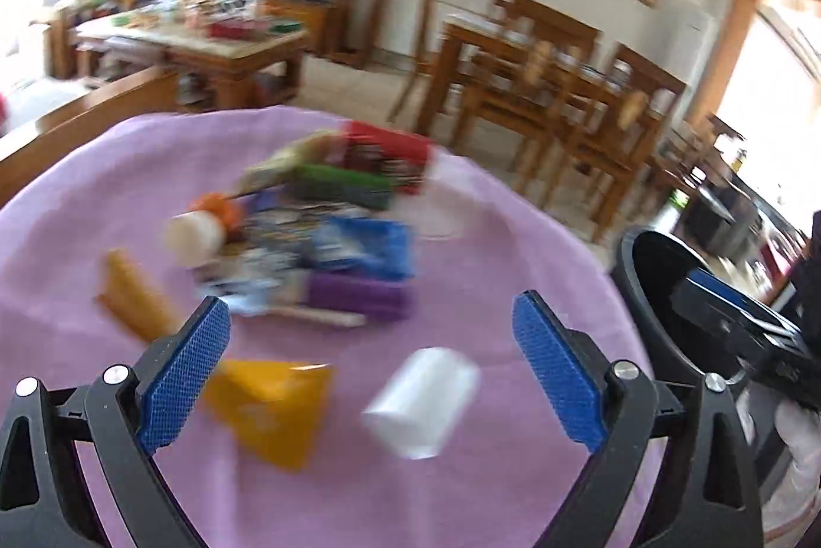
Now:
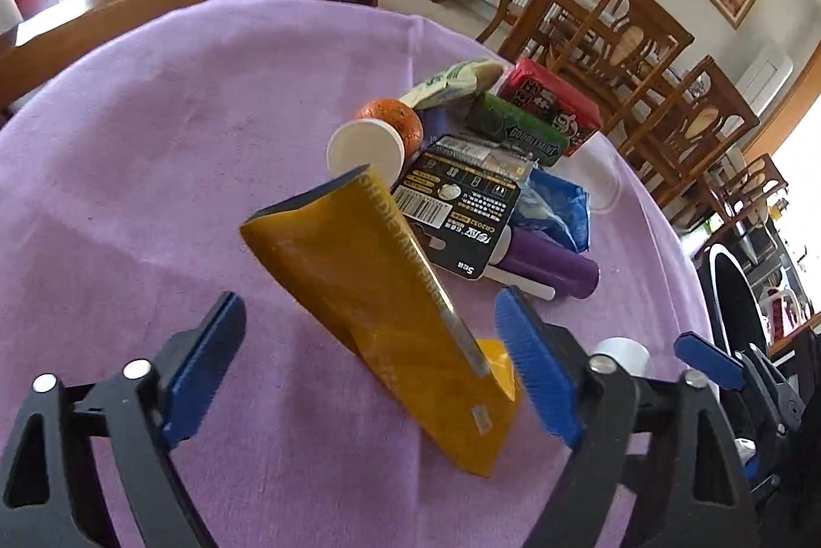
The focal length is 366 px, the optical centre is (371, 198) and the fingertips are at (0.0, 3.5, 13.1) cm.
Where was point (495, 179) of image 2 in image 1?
[295, 236]
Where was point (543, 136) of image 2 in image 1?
[370, 186]
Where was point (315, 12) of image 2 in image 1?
[172, 130]
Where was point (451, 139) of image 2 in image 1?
[270, 211]
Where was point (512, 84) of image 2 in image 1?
[340, 148]
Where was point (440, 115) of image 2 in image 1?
[274, 192]
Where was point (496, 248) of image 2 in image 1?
[285, 292]
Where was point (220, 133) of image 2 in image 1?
[106, 240]
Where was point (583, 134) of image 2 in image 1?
[418, 171]
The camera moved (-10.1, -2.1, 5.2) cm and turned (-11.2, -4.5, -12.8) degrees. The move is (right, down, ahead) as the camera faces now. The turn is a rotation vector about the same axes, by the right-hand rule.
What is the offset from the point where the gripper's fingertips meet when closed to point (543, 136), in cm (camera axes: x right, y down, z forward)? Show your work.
In image 1: (370, 186)
Lens distortion: too large to triangulate
Depth by eye ~ 25.1 cm
Right of the camera ~ 13.0 cm
Down from the camera ~ -4.7 cm
Offset = (right, down, depth) - fingertips = (13.0, -4.7, 25.1) - (0.0, 3.5, 13.1) = (13.0, -8.2, 12.0) cm
Between the fingers? no
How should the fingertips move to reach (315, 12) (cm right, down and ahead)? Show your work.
In image 1: (172, 130)
Lens distortion: too large to triangulate
Depth by eye ~ 28.2 cm
Right of the camera ~ -4.8 cm
Down from the camera ~ -15.9 cm
Offset = (right, down, depth) - fingertips = (-4.8, -15.9, 28.2) - (0.0, 3.5, 13.1) = (-4.8, -19.4, 15.1) cm
Between the fingers? no
